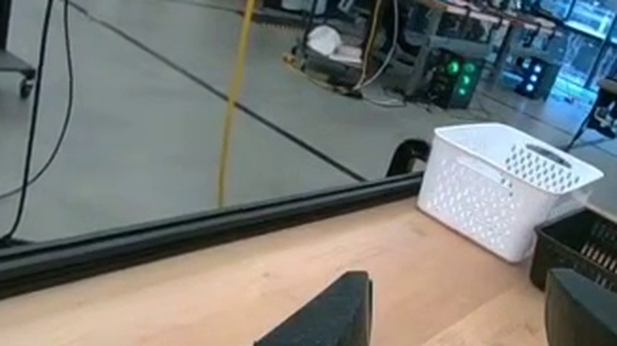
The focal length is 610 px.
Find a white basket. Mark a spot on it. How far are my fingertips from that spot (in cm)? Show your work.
Where the fingertips would meet: at (454, 291), depth ≈ 11.0 cm
White basket: at (499, 179), depth ≈ 58.1 cm
Forward = object depth - fingertip depth = 58.1 - 11.0 = 47.1 cm
Right of the fingertips ≈ 8.6 cm
Down from the fingertips ≈ -2.4 cm
Distance = √(forward² + right² + down²) = √(47.1² + 8.6² + (-2.4)²) = 47.9 cm
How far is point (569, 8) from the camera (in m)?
5.12
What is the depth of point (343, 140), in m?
3.53
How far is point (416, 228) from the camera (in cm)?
60.3
